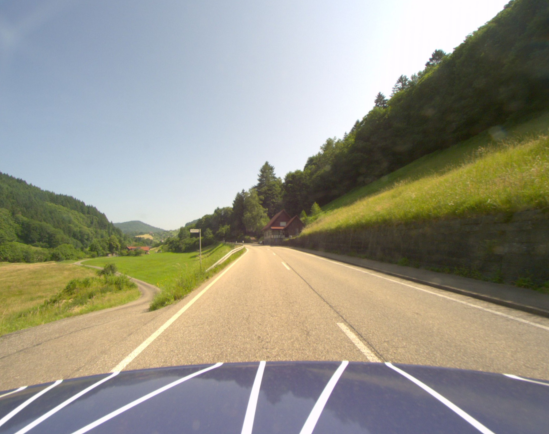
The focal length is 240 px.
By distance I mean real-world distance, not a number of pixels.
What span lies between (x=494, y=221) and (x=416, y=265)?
3.52 metres

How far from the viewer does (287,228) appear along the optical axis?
5601cm

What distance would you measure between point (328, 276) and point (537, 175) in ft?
22.7

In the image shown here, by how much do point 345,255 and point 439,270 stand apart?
10.1 metres

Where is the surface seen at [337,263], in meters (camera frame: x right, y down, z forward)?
(4.01, 2.97, 15.53)

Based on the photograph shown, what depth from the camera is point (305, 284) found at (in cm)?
871

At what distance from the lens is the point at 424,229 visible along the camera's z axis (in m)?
10.8

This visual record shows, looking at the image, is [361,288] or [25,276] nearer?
[361,288]

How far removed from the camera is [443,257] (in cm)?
928

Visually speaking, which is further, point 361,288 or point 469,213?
point 469,213

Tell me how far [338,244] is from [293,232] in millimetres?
31132

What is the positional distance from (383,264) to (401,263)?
168cm

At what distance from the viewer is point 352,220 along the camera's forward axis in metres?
19.2

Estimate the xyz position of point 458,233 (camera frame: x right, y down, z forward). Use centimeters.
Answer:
(642, 62, 884)

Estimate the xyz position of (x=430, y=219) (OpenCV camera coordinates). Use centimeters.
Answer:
(646, 16, 1046)

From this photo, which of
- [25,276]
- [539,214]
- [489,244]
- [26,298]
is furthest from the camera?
[25,276]

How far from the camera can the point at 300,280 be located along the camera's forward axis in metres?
9.53

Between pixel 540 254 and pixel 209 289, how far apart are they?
8989 mm

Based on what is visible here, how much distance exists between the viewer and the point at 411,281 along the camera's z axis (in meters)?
8.57

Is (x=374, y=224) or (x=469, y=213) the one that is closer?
(x=469, y=213)

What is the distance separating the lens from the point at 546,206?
6.43 meters

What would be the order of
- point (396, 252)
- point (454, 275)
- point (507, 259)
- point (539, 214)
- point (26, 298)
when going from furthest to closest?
point (26, 298) → point (396, 252) → point (454, 275) → point (507, 259) → point (539, 214)

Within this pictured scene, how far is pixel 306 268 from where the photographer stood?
1312cm
